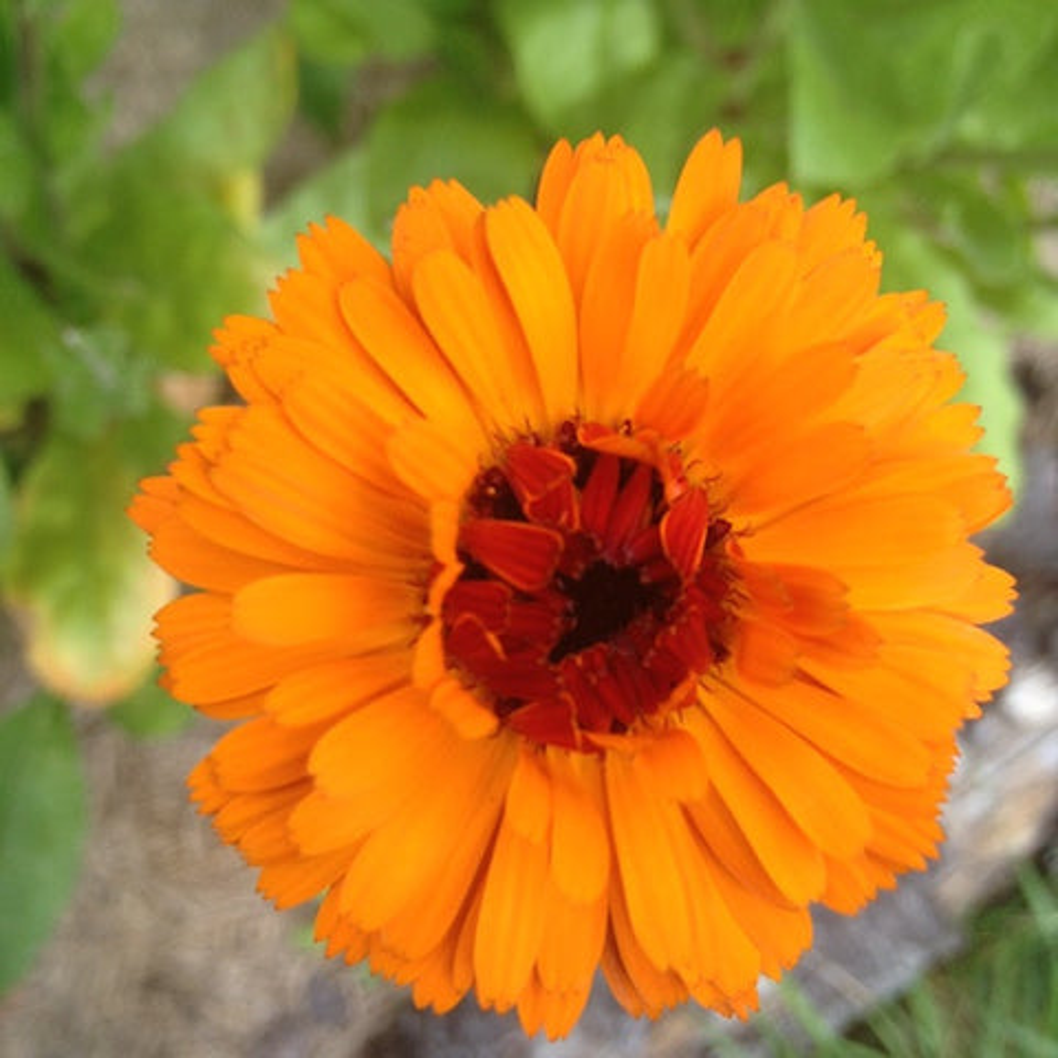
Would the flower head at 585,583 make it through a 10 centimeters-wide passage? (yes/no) Yes.
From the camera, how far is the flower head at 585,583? 144 millimeters.
